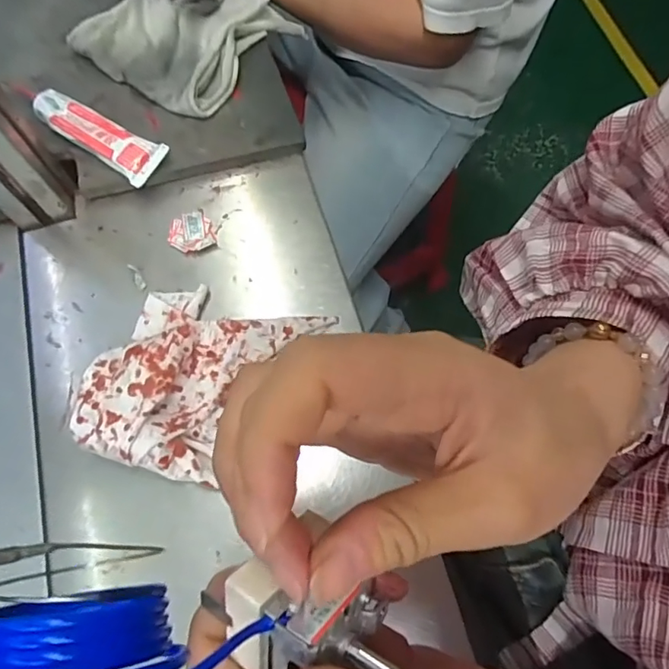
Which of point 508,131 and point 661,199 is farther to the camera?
point 508,131

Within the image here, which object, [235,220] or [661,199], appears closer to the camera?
[661,199]

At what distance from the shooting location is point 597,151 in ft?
0.990

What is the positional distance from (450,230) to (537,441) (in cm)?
117.3

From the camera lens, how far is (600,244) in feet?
0.806

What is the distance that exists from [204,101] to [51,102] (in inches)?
4.43

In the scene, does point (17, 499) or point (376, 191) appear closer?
point (17, 499)

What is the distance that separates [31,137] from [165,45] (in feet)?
0.477

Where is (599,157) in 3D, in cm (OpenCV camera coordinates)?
(15.7, -10.5, 30.0)

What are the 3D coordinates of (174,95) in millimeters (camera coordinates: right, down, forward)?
(-126, -188, 400)

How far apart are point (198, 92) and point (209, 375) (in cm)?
23.2

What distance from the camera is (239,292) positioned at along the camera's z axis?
14.19 inches

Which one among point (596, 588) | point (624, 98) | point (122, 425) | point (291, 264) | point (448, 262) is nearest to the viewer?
point (596, 588)

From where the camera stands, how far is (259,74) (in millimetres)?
422

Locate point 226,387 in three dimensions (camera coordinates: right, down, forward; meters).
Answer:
(-0.068, 0.033, 0.320)

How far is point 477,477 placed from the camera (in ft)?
0.440

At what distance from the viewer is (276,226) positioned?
0.381m

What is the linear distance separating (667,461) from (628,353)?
64mm

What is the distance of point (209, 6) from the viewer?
435mm

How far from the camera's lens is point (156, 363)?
0.309 metres

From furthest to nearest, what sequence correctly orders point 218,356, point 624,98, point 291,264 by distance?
1. point 624,98
2. point 291,264
3. point 218,356

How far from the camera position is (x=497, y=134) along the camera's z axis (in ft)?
4.246

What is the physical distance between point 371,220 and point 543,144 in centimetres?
88.0
